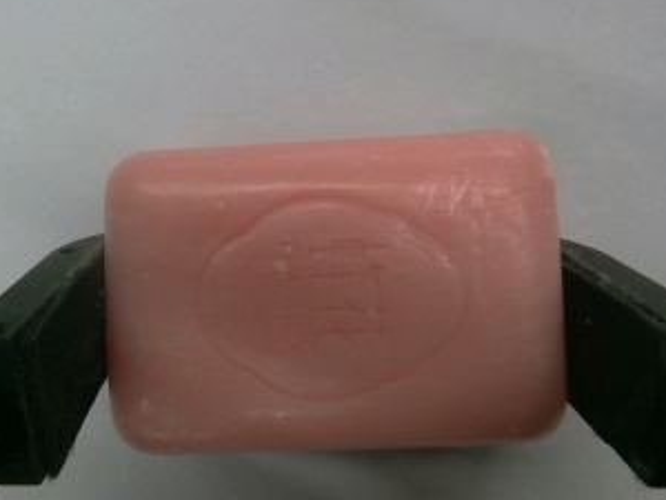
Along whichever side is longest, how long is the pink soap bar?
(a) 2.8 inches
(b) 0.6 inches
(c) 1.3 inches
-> (a) 2.8 inches
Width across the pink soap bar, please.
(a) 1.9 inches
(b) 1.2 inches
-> (a) 1.9 inches
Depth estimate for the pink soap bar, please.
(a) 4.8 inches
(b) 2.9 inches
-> (b) 2.9 inches
